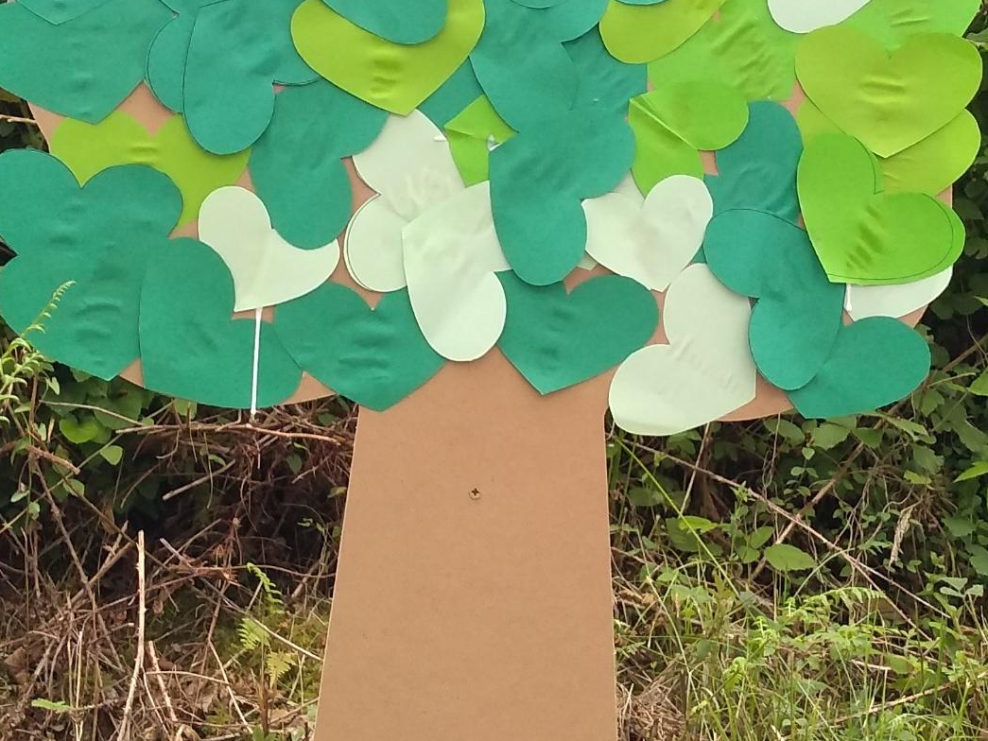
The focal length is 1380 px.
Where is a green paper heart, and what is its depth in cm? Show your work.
Pixel: (77, 253)
Edge pixels: (57, 159), (97, 378)
Apparent span = √((97 − 57)² + (378 − 159)²) = 223 px
Real span ≈ 16.4 cm
Distance from the camera = focal length × real span / apparent span = 1380 × 16.4 / 223 = 101.5 cm
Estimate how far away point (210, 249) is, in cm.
102.8
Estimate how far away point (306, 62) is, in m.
1.042
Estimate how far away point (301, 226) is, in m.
1.039
